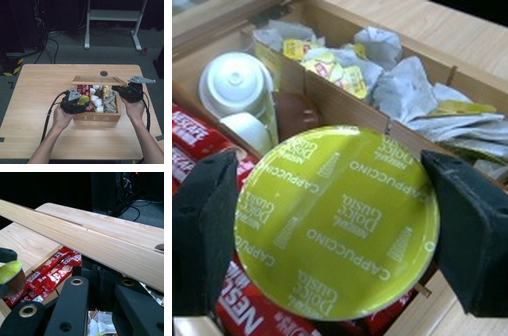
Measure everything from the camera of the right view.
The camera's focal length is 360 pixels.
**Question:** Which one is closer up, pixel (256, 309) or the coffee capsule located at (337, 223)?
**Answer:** the coffee capsule located at (337, 223)

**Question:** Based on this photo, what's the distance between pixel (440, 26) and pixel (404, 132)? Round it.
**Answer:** ~11 in

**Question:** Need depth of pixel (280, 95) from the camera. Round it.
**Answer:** ~9 in

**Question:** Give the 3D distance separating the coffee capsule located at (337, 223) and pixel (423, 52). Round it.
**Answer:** ~8 in

